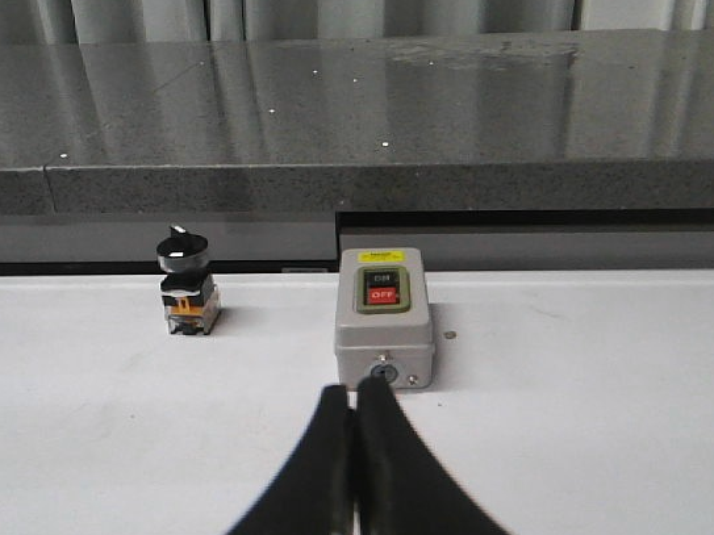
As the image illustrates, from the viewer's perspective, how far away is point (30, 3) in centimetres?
106.3

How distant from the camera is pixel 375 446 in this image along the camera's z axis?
0.291ft

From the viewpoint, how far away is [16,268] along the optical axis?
1.817ft

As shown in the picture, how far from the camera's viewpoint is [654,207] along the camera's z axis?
486 millimetres

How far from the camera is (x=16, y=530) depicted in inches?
12.44

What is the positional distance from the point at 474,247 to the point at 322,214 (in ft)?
0.411

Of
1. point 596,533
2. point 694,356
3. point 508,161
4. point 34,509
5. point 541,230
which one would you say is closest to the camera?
point 596,533

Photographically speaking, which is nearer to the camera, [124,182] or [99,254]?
[124,182]

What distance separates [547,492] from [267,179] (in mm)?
292

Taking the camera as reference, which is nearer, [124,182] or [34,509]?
[34,509]

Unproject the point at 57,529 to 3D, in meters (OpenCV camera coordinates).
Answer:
(-0.145, 0.126, 0.316)

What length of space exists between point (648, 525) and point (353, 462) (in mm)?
278

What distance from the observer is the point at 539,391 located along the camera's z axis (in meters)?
0.396

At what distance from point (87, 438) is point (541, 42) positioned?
0.799 metres

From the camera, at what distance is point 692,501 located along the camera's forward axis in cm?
32.0

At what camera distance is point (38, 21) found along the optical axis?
1074mm

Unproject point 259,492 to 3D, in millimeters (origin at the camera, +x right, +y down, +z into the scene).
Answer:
(-50, 115, 334)

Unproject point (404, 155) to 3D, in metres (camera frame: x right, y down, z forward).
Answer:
(0.037, -0.087, 0.500)

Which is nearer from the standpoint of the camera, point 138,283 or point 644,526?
point 644,526

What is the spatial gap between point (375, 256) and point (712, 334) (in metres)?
0.231

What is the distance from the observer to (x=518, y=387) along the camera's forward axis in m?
0.399

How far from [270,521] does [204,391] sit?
34.8 cm

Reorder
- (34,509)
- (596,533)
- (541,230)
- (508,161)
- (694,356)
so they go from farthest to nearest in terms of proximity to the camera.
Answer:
(541,230) → (508,161) → (694,356) → (34,509) → (596,533)
